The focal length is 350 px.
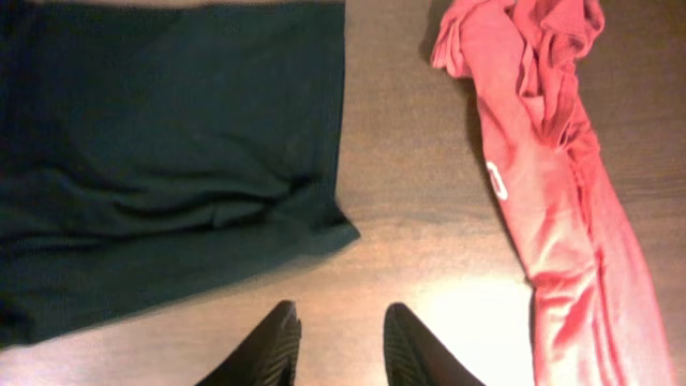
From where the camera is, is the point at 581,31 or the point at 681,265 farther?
the point at 681,265

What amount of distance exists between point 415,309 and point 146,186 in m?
0.32

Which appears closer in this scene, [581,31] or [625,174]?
[581,31]

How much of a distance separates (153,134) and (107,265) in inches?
5.77

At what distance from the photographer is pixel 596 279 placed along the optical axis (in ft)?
1.19

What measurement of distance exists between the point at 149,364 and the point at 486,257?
1.268 ft

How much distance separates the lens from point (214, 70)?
385 millimetres

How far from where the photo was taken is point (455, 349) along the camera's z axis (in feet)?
1.23

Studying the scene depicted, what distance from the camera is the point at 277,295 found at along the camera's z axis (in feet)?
1.25

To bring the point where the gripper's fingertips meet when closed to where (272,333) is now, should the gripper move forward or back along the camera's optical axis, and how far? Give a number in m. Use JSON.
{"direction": "back", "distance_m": 0.023}

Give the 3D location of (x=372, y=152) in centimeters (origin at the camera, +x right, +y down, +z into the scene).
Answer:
(3.6, -4.4, 38.9)

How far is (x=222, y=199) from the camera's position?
37.4cm

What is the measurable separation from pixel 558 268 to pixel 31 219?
1.848 feet

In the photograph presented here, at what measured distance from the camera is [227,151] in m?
0.38

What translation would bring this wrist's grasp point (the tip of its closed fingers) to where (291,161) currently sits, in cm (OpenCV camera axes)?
(-5.4, -6.8, 29.0)

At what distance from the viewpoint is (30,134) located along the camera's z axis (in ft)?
1.25

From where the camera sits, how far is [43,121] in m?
0.38

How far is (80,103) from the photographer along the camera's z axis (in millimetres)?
381

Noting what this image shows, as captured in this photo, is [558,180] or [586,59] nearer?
[558,180]

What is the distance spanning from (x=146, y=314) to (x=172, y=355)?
5.3cm

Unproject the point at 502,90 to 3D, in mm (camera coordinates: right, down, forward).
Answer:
(166, -104, 354)

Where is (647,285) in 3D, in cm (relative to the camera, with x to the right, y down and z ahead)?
(33.4, 10.2, 37.4)

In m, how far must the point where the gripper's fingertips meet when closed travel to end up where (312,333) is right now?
0.31

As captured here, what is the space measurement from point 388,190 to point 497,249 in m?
0.14

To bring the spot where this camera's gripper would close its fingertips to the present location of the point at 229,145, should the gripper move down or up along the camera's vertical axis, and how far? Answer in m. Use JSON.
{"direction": "up", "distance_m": 0.086}
